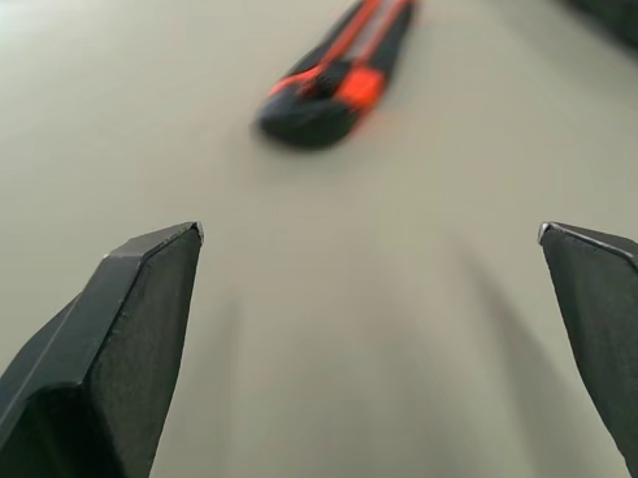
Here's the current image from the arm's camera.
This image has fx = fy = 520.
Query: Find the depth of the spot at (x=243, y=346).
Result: Maybe 0.128 meters.
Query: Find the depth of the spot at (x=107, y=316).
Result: Maybe 0.066 meters.
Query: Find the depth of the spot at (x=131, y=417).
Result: Maybe 0.069 meters.
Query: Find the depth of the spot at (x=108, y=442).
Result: Maybe 0.064 meters.
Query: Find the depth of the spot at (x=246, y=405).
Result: Maybe 0.117 meters.
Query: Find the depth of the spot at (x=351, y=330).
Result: Maybe 0.131 meters.
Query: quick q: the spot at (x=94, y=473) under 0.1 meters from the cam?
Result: Yes
